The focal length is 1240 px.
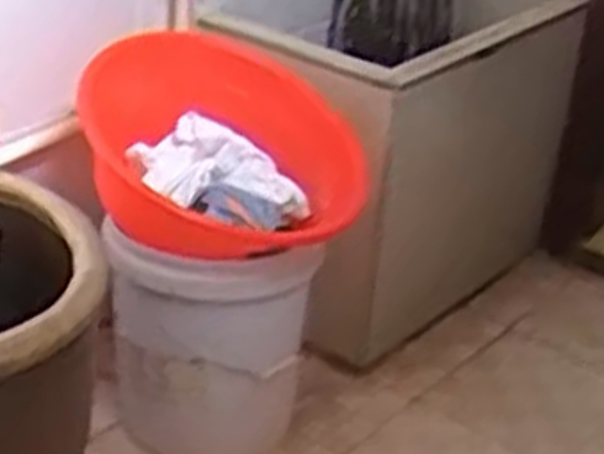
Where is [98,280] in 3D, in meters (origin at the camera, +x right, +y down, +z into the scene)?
(-0.218, 0.057, 1.320)

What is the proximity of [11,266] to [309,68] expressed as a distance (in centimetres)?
62.2

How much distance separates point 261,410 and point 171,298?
210mm

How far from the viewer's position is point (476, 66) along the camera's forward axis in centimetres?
194.9

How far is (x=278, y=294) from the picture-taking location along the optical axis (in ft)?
5.583

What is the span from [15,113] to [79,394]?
19.08 inches

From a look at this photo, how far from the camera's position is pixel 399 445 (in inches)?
72.09

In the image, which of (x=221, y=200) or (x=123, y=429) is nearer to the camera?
(x=221, y=200)

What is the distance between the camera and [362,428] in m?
1.840

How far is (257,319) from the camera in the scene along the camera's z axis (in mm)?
1691

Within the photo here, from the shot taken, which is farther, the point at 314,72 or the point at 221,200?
the point at 314,72

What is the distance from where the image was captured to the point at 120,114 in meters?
1.811

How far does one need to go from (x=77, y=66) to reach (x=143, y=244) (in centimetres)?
29.8

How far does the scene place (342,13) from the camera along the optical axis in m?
2.146

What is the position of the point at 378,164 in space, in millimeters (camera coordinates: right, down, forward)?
(105, -86, 1749)

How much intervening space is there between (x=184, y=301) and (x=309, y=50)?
1.672 ft

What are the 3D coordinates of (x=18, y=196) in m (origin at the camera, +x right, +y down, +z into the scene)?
(-0.343, -0.038, 1.484)

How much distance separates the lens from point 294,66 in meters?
1.885

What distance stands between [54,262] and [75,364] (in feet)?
0.403

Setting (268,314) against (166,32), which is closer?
(268,314)

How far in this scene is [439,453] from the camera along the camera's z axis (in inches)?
71.96
